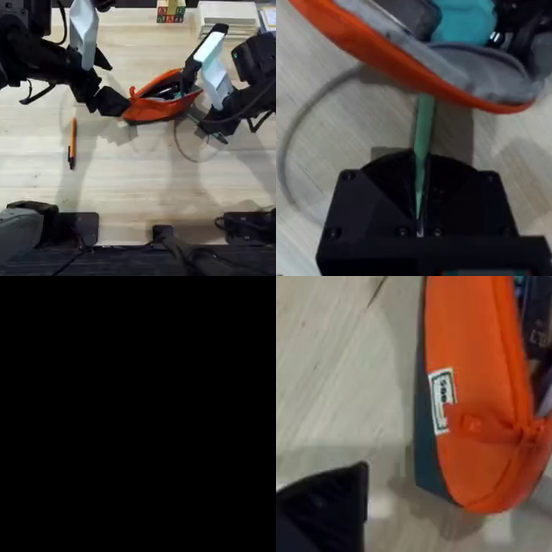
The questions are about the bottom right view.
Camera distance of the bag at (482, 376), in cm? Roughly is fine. 26 centimetres
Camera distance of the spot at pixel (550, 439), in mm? 266 millimetres
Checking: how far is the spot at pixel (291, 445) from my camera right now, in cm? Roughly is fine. 33 centimetres
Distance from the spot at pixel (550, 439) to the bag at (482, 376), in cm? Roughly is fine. 5 centimetres
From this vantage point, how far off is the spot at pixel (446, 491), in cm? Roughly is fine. 32 centimetres
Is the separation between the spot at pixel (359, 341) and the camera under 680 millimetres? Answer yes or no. yes
